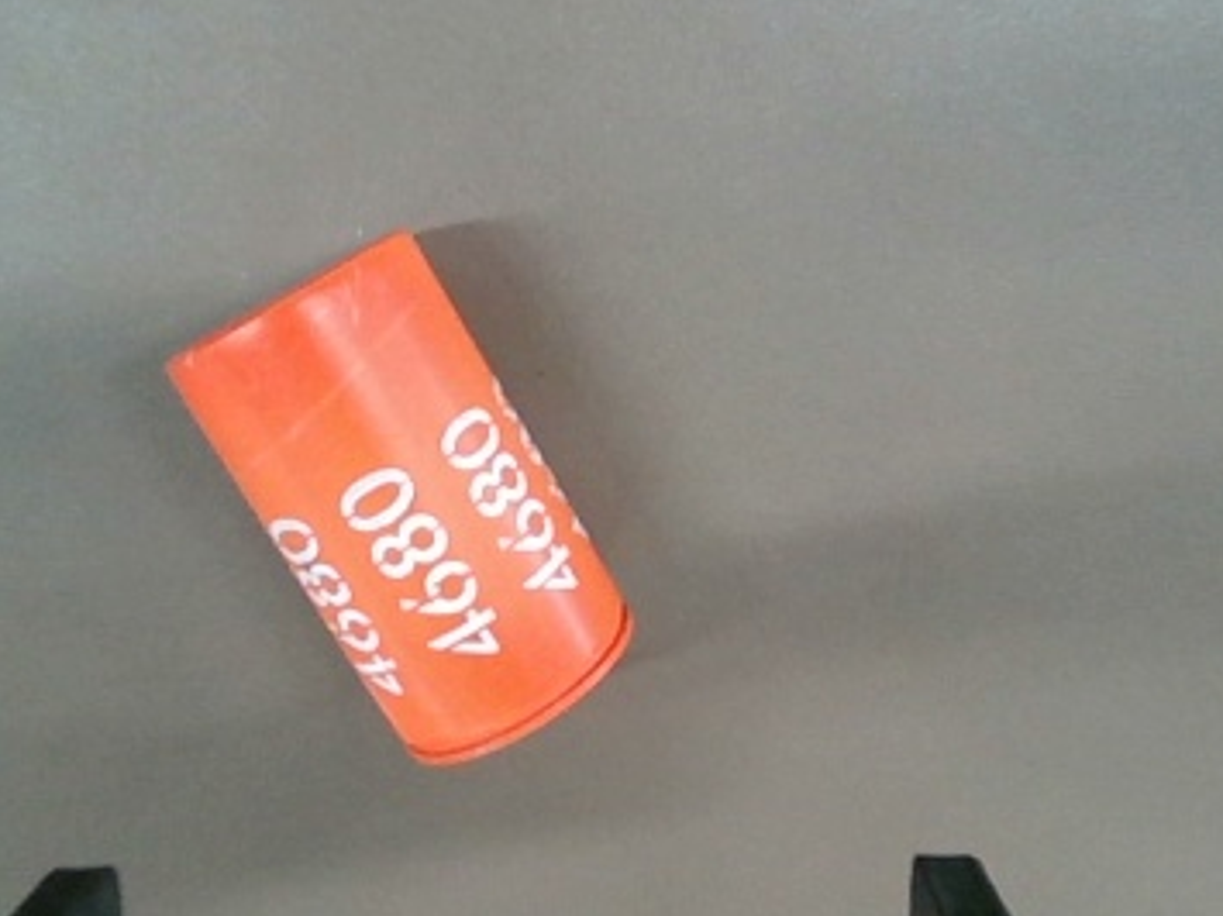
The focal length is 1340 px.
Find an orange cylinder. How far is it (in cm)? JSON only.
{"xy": [411, 545], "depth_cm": 21.2}
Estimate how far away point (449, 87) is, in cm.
23.7
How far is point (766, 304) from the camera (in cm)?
24.7
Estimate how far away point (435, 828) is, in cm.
26.9
